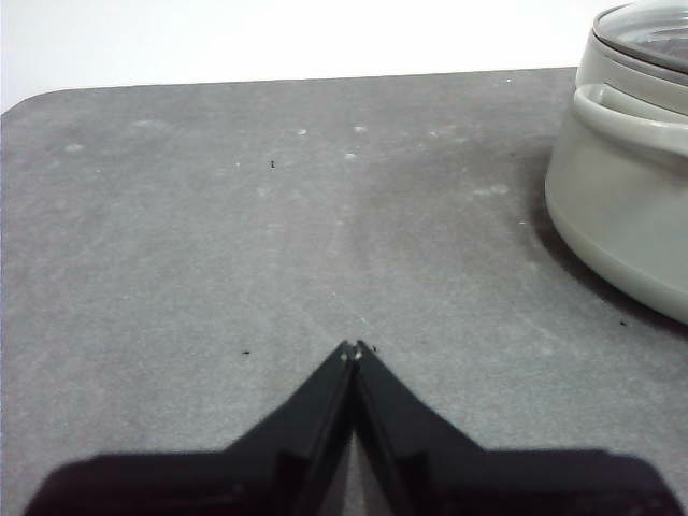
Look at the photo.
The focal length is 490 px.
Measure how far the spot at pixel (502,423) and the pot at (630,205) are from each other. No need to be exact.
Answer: 0.13 m
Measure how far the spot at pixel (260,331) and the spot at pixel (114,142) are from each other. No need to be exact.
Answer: 0.35 m
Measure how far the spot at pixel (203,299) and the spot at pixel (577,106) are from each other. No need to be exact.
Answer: 0.24 m
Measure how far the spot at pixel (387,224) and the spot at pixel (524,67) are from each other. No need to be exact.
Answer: 0.48 m
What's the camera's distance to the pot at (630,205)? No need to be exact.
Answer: 0.26 m
